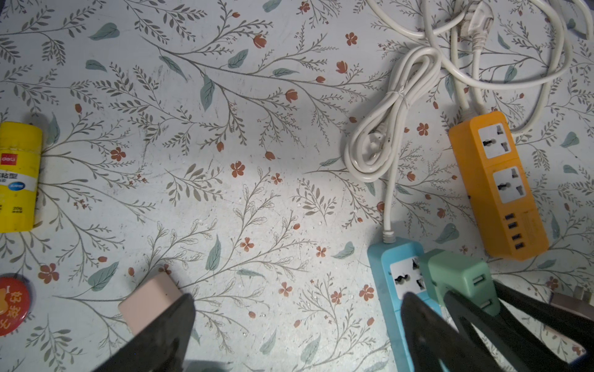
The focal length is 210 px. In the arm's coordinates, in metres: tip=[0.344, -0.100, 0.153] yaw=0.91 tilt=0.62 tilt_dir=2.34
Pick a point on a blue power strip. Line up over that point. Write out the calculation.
Blue power strip: at (384, 254)
Spot straight below the gripper: (283, 254)
Gap right in the image: about 0.103 m
Gap up in the image: about 0.001 m
Image right, in the arm's axes = (cos(yaw), sin(yaw)) = (cos(0.91), sin(0.91)) = (0.614, 0.790)
Image up, in the arm's axes = (-sin(yaw), cos(yaw)) = (-0.790, 0.614)
Move = gap right * image right + gap up * image up = 0.103 * (0.614, 0.790) + 0.001 * (-0.790, 0.614) = (0.062, 0.082) m
Target = tip + move = (0.344, -0.100) + (0.062, 0.082) = (0.406, -0.018) m
Distance to move = sqrt(0.062^2 + 0.082^2) = 0.103 m
Lined up before the move (within 0.02 m)? 0.103 >= 0.02, so no
